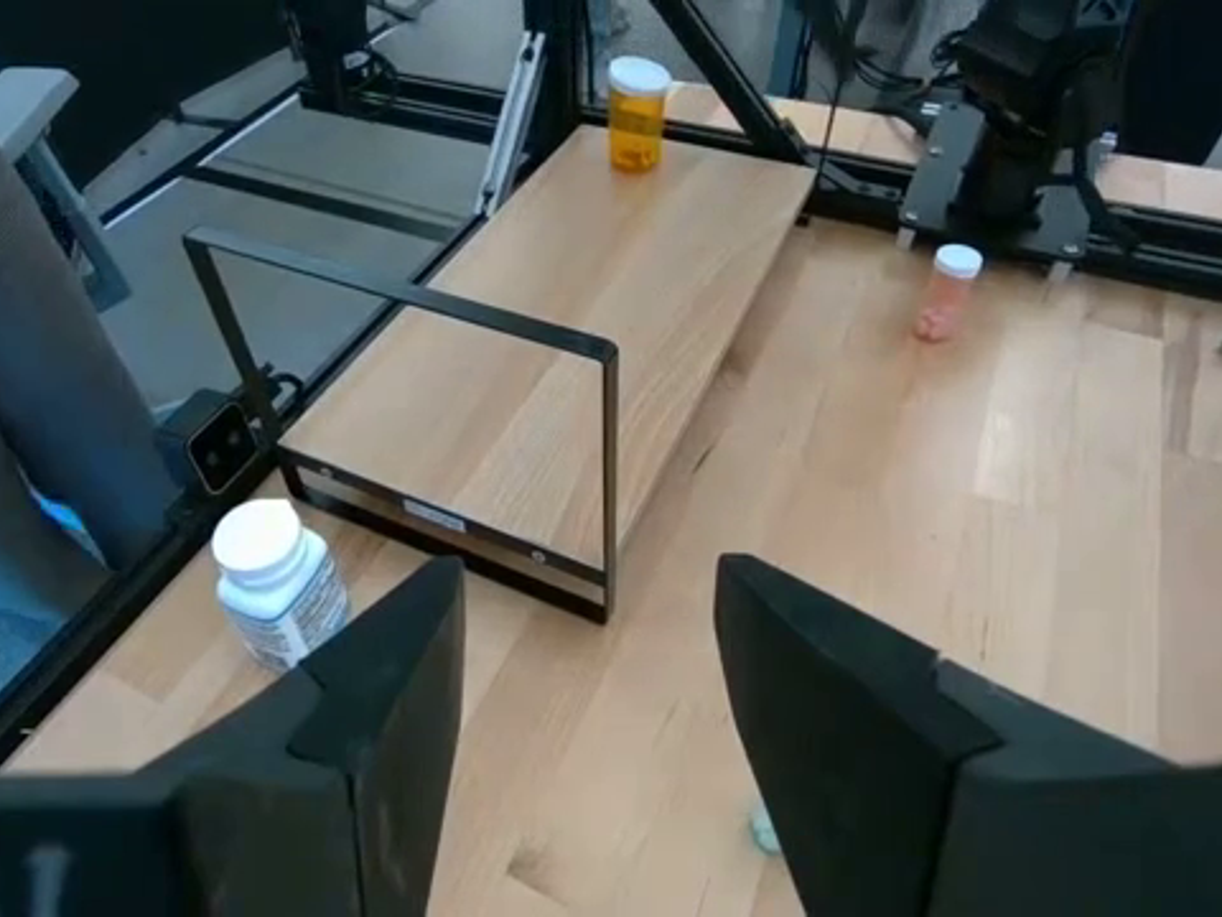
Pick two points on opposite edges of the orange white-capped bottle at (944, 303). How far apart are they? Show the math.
Real size: about 6.5 cm
Edge pixels: (933, 340), (963, 246)
Size in pixels = sqrt((963 - 933)^2 + (340 - 246)^2) = 99 px
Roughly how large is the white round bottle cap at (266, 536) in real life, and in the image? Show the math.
Real size: about 3.7 cm
Edge pixels: (215, 536), (299, 536)
Size in pixels = 299 - 215 = 84 px
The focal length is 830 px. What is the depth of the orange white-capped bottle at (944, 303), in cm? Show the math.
Depth = focal length * real size / size in pixels = 830 * 6.5 / 99 = 54.5 cm
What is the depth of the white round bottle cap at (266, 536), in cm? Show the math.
Depth = focal length * real size / size in pixels = 830 * 3.7 / 84 = 36.6 cm
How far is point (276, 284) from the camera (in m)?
2.10
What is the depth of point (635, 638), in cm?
41.5
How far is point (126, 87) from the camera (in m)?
2.65
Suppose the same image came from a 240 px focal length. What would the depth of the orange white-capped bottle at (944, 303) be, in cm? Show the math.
Depth = focal length * real size / size in pixels = 240 * 6.5 / 99 = 15.8 cm
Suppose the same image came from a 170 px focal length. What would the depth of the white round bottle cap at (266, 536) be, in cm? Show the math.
Depth = focal length * real size / size in pixels = 170 * 3.7 / 84 = 7.5 cm
